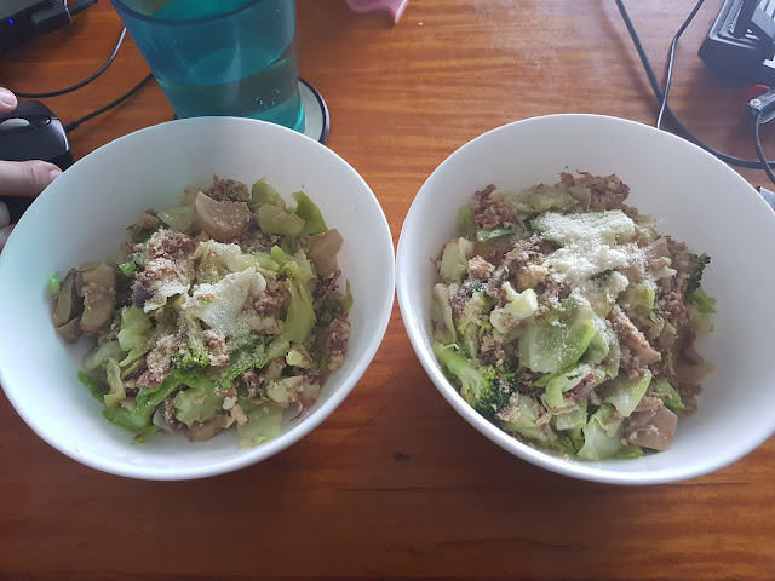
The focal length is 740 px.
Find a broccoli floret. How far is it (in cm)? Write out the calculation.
Position in the image: (478, 380)
Edges: (434, 345), (507, 403)
Apparent span = √((507 − 434)² + (403 − 345)²) = 93 px
True span ≈ 4.3 cm
Distance from the camera = focal length × true span ÷ apparent span = 740 × 4.3 ÷ 93 = 34.2 cm
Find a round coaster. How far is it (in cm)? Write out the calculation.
Position in the image: (314, 113)
Edges: (303, 79), (323, 144)
Apparent span = √((323 − 303)² + (144 − 79)²) = 68 px
True span ≈ 4.4 cm
Distance from the camera = focal length × true span ÷ apparent span = 740 × 4.4 ÷ 68 = 47.9 cm
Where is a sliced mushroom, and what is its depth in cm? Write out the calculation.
Position in the image: (98, 298)
Edges: (92, 332), (103, 264)
Apparent span = √((103 − 92)² + (332 − 264)²) = 69 px
True span ≈ 3.5 cm
Distance from the camera = focal length × true span ÷ apparent span = 740 × 3.5 ÷ 69 = 37.5 cm
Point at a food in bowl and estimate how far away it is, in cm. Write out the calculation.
Position in the image: (212, 315)
Edges: (79, 373), (336, 262)
Apparent span = √((336 − 79)² + (373 − 262)²) = 280 px
True span ≈ 13.8 cm
Distance from the camera = focal length × true span ÷ apparent span = 740 × 13.8 ÷ 280 = 36.5 cm
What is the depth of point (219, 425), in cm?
35.2
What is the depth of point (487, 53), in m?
0.502
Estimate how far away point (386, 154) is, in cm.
45.8
